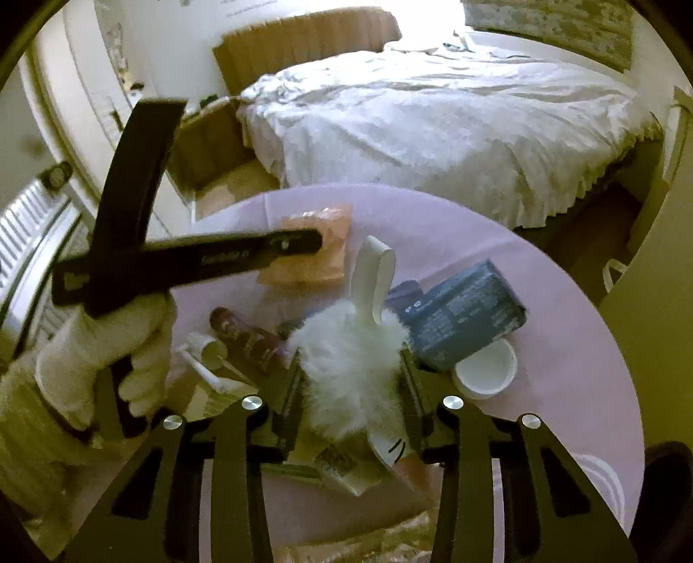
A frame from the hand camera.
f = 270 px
1. How distant is the dark purple tube near 247,338 from the white fluffy duster near 351,360?
8.7 cm
2. Point 459,223 is how far from the white tube near 204,351?
21.9 cm
3. Measured from the camera, is the blue packet near 464,312 farther than point 459,223? Return a boolean.
False
4. What's the distance to the white fluffy duster near 351,360 from the camera position?
10.8 cm
5. From the camera, how far is point 192,194?
156.9 cm
6. I want to know how far the dark purple tube near 247,338 is from the camera.
16.4 cm
7. So how far is the blue packet near 464,312 from the white cup near 487,368?
3.5 cm
8. Please compute the straight-line distance between point 192,194 and point 281,437.
197.5 cm
